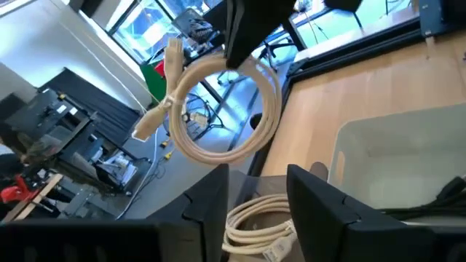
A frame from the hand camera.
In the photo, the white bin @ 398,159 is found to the right of the gripper.
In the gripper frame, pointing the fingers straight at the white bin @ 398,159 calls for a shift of 0.230 metres to the right and 0.098 metres down.
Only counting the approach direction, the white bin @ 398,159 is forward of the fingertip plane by 0.215 metres.
